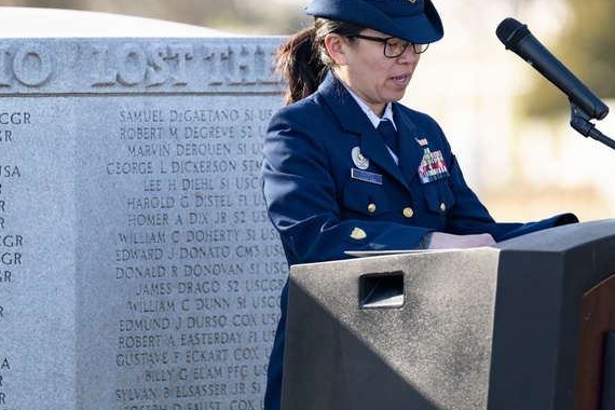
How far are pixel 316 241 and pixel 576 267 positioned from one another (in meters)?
1.24

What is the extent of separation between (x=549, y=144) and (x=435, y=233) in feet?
124

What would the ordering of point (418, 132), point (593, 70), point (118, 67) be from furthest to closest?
point (593, 70) → point (118, 67) → point (418, 132)

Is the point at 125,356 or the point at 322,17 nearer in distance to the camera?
the point at 322,17

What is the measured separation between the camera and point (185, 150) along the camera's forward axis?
333 inches

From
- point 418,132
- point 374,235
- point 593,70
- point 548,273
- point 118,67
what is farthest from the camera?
point 593,70

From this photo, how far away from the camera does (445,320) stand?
16.0 ft

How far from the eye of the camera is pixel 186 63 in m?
8.41

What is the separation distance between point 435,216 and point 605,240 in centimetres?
203

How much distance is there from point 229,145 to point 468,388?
3901mm

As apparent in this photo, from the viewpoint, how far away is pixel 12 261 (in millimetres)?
8027

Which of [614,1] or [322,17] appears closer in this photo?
[322,17]

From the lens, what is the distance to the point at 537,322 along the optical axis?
4.57m

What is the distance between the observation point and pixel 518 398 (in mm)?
4618

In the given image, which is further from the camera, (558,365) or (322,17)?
(322,17)

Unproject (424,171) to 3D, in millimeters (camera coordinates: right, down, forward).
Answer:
(276, -80, 6644)

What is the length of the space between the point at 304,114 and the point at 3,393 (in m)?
2.10

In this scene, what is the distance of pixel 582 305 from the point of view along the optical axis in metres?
4.60

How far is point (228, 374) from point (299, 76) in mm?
1915

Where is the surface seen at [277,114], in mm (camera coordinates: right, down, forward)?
(-66, -201, 6288)

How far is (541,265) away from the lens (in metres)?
4.56

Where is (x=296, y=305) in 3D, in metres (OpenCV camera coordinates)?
(-0.02, 0.20, 5.51)

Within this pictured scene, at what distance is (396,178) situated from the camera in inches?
253
